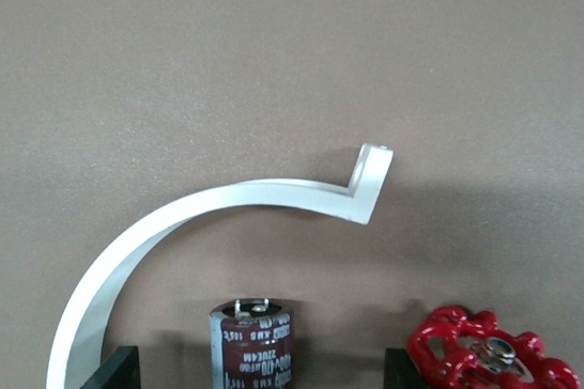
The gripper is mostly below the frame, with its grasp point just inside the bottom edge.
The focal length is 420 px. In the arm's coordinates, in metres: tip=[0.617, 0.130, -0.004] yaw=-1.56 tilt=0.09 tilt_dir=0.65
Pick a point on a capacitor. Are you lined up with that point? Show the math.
Capacitor: pixel (252, 338)
Spot straight below the gripper: (261, 370)
Offset right in the image ≈ 0.000 m
Offset up in the image ≈ 0.021 m
Image right, in the arm's axes = (cos(yaw), sin(yaw)) = (cos(-1.56), sin(-1.56)) = (0.011, -1.000)
Image up, in the arm's axes = (-sin(yaw), cos(yaw)) = (1.000, 0.011)
Move = offset right · image right + offset up · image up = 0.000 · (0.011, -1.000) + 0.021 · (1.000, 0.011) = (0.021, 0.000) m
Target = tip + move = (0.617, 0.130) + (0.021, 0.000) = (0.638, 0.130) m
Distance to move = √(0.021² + 0.000²) = 0.021 m
Lined up (within 0.02 m)? 0.021 ≥ 0.02, so no
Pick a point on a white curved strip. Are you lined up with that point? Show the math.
White curved strip: pixel (76, 347)
Spot straight below the gripper: (261, 370)
Offset right in the image ≈ -0.065 m
Offset up in the image ≈ 0.015 m
Image right, in the arm's axes = (cos(yaw), sin(yaw)) = (cos(-1.56), sin(-1.56)) = (0.011, -1.000)
Image up, in the arm's axes = (-sin(yaw), cos(yaw)) = (1.000, 0.011)
Move = offset right · image right + offset up · image up = -0.065 · (0.011, -1.000) + 0.015 · (1.000, 0.011) = (0.014, 0.065) m
Target = tip + move = (0.617, 0.130) + (0.014, 0.065) = (0.631, 0.195) m
Distance to move = √(0.014² + 0.065²) = 0.066 m
Lined up (within 0.02 m)? 0.066 ≥ 0.02, so no
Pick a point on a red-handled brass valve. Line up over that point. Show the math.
Red-handled brass valve: pixel (490, 369)
Spot straight below the gripper: (261, 370)
Offset right in the image ≈ 0.073 m
Offset up in the image ≈ 0.014 m
Image right, in the arm's axes = (cos(yaw), sin(yaw)) = (cos(-1.56), sin(-1.56)) = (0.011, -1.000)
Image up, in the arm's axes = (-sin(yaw), cos(yaw)) = (1.000, 0.011)
Move = offset right · image right + offset up · image up = 0.073 · (0.011, -1.000) + 0.014 · (1.000, 0.011) = (0.015, -0.073) m
Target = tip + move = (0.617, 0.130) + (0.015, -0.073) = (0.632, 0.057) m
Distance to move = √(0.015² + (-0.073)²) = 0.075 m
Lined up before moving (within 0.02 m)? 0.075 ≥ 0.02, so no
